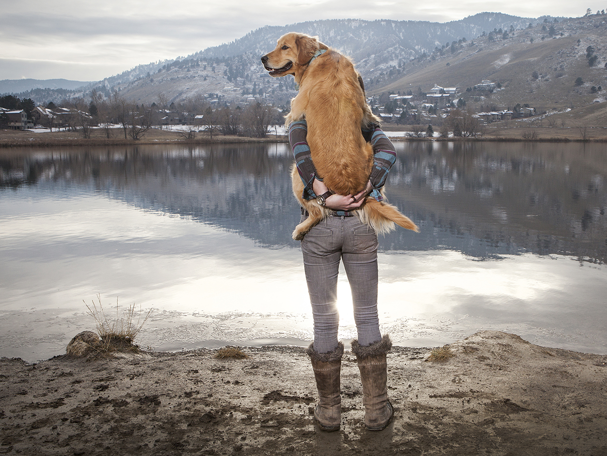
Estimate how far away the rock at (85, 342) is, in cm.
504.7
